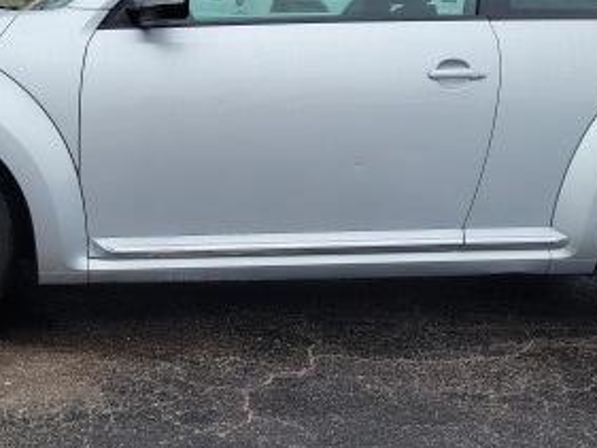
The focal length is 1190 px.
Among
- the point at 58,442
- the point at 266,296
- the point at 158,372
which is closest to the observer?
the point at 58,442

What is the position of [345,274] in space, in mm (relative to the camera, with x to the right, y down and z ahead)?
(156, 170, 4017)

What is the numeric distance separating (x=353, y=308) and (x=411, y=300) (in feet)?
0.93

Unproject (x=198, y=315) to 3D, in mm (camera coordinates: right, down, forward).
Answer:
(-371, 337, 4409)

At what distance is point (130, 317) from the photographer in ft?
14.3

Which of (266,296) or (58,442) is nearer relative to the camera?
(58,442)

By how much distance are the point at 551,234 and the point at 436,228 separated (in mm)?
403

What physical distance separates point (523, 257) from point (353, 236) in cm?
61

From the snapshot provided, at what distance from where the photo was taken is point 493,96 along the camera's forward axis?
13.1ft

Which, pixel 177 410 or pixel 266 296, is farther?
pixel 266 296

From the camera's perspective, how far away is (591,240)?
4.15 m

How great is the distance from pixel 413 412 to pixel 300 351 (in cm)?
62

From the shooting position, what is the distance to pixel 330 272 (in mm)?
3997

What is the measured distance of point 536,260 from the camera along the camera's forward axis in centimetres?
415

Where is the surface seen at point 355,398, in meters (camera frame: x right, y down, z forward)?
(0.17, 0.53, 3.64)

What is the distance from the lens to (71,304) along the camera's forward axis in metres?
4.47

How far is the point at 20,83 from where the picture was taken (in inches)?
149

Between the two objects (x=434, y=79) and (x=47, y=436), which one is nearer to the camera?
(x=47, y=436)

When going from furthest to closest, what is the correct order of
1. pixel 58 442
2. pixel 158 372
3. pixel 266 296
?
pixel 266 296
pixel 158 372
pixel 58 442

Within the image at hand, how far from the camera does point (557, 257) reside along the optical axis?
4.15 m

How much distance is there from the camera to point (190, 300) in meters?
4.59

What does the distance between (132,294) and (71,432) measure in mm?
1394

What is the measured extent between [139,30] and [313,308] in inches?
52.4
